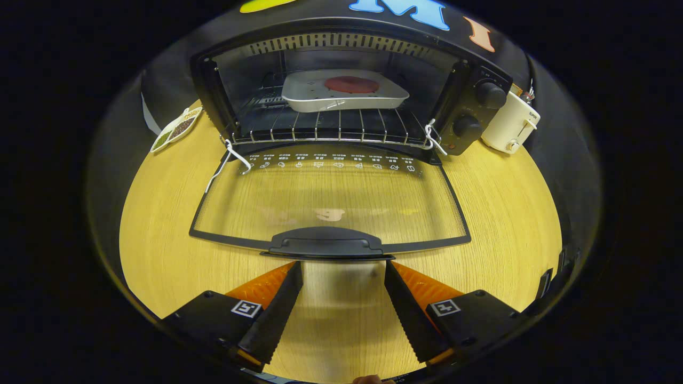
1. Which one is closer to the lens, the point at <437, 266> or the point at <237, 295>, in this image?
The point at <237, 295>.
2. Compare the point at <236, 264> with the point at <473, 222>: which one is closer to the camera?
The point at <236, 264>.
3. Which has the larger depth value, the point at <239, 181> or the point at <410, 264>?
The point at <239, 181>.
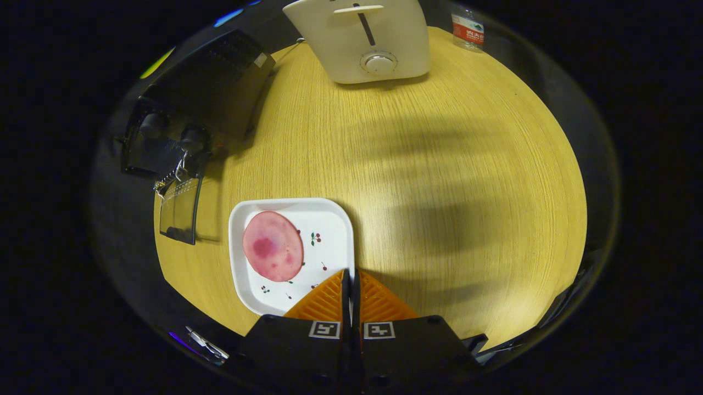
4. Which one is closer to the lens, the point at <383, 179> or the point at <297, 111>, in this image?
The point at <383, 179>.
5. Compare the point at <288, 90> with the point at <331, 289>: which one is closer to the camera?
The point at <331, 289>.
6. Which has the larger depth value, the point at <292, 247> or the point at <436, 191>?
The point at <292, 247>.
